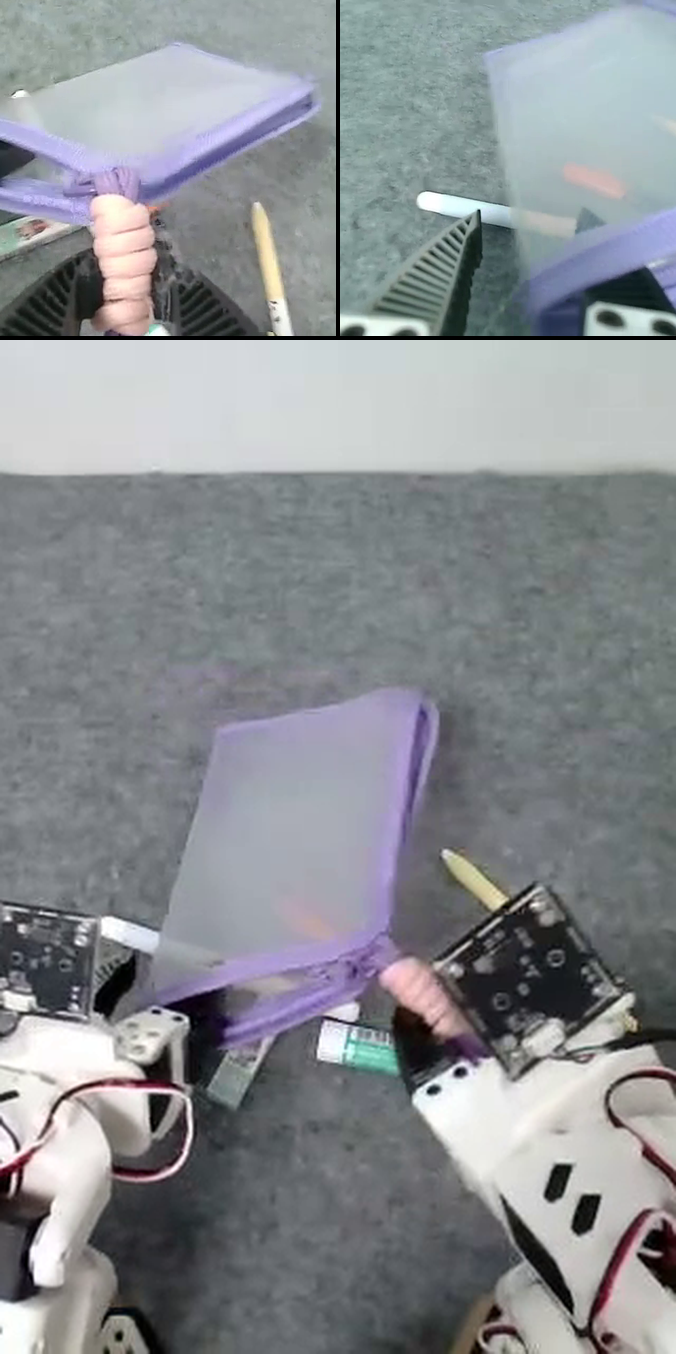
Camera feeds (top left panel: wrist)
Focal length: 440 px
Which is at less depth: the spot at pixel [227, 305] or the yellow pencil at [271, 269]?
the spot at pixel [227, 305]

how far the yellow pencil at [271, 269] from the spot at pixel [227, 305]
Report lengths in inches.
I'd say 7.8 in.

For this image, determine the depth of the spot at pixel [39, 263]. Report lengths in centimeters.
The spot at pixel [39, 263] sits about 27.1 cm away.

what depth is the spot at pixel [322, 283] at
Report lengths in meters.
The camera is 0.296 m from the spot at pixel [322, 283].

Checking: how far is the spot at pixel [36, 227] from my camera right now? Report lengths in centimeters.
Depth: 26.7 cm.

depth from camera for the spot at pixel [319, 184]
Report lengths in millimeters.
It's about 339 mm away.

